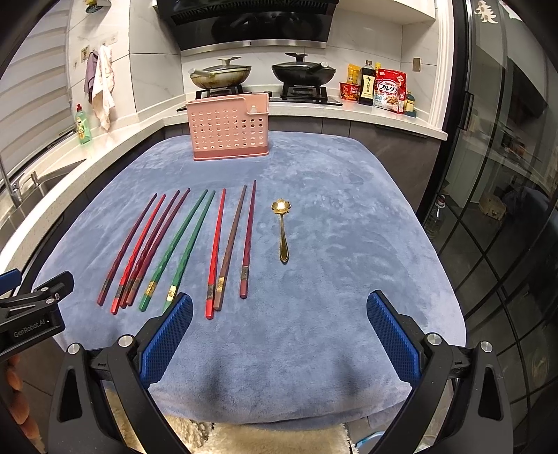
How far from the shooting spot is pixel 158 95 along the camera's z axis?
2.730 feet

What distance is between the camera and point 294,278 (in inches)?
9.40

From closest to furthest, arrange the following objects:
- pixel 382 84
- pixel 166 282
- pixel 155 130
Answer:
pixel 166 282 < pixel 155 130 < pixel 382 84

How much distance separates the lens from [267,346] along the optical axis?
18.1cm

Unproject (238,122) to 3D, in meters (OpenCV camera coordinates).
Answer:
(-0.091, -0.244, 0.421)

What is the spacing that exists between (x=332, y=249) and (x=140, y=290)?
0.247 metres

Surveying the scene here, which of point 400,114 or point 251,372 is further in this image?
point 400,114

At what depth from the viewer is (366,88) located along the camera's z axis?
2.903ft

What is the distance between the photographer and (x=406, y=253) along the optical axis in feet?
0.881

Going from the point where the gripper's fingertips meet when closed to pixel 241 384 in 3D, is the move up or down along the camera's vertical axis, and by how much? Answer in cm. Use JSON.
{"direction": "down", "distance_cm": 9.3}

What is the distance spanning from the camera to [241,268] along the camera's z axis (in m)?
0.243

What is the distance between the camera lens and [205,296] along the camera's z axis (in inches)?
8.56

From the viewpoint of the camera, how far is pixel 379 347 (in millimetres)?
176

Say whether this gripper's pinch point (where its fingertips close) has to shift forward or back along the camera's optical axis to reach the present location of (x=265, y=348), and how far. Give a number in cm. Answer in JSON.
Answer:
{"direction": "forward", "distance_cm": 5.0}

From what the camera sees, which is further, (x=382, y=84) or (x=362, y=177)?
(x=382, y=84)

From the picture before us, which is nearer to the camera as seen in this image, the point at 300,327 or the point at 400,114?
the point at 300,327

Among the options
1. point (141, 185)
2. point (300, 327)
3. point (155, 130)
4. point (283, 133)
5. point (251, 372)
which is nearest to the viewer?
point (251, 372)

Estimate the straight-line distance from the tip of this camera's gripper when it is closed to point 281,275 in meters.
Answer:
0.113

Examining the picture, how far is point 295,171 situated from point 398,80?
96.9 centimetres

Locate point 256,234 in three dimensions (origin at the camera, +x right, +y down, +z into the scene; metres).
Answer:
(-0.033, 0.000, 0.290)

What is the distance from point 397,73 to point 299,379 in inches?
50.77

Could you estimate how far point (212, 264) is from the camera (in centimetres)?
24.4

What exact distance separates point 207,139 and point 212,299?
378mm

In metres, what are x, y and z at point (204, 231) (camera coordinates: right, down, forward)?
(-0.108, -0.005, 0.292)

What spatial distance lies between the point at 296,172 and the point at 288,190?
71 millimetres

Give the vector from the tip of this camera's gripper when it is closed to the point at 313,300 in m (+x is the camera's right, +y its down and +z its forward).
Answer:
(0.034, 0.032, 0.089)

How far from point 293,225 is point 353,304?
0.456ft
